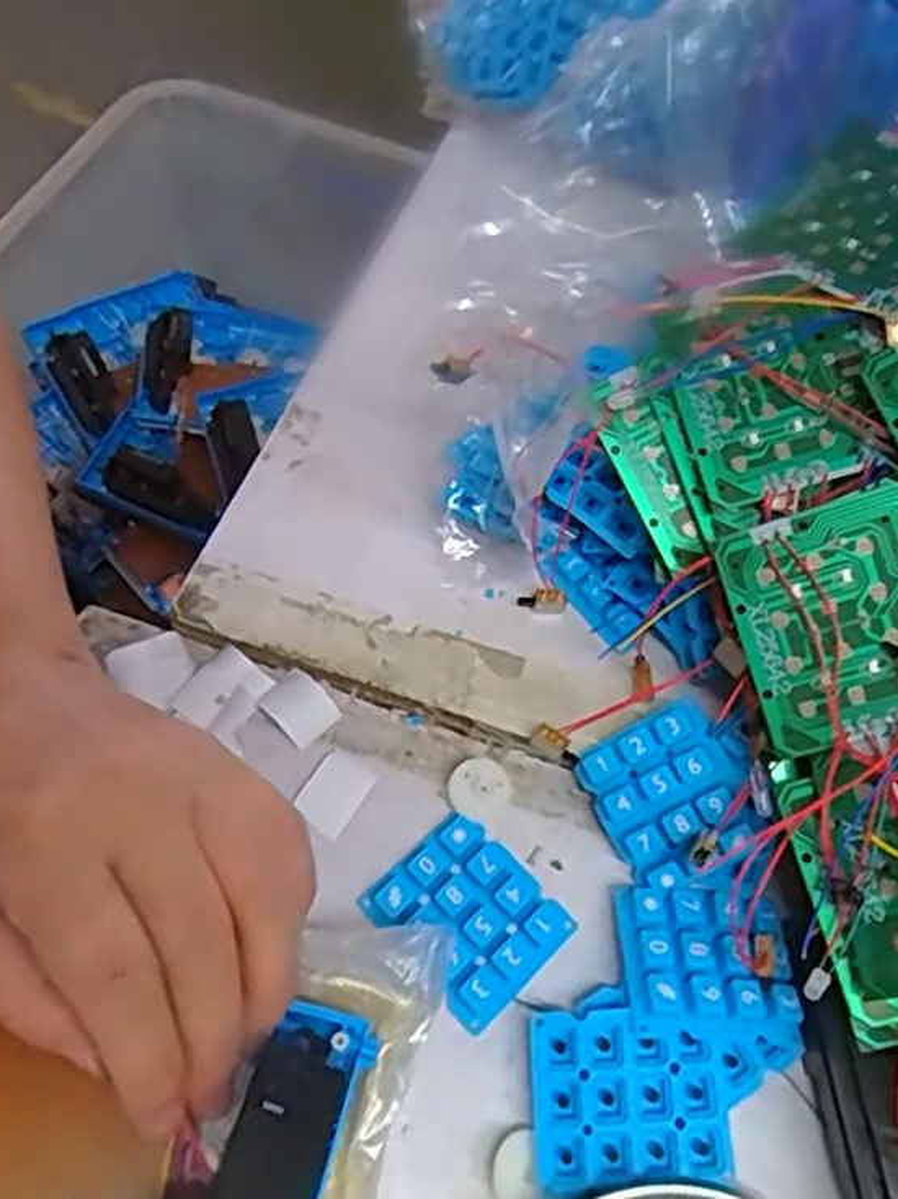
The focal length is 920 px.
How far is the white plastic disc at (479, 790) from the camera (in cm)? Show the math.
Endpoints: (445, 789), (514, 789)
Actual size ≈ 2.5 cm
Apparent size = 514 − 445 = 69 px
Distance = focal length × actual size / apparent size = 920 × 2.5 / 69 = 33.3 cm
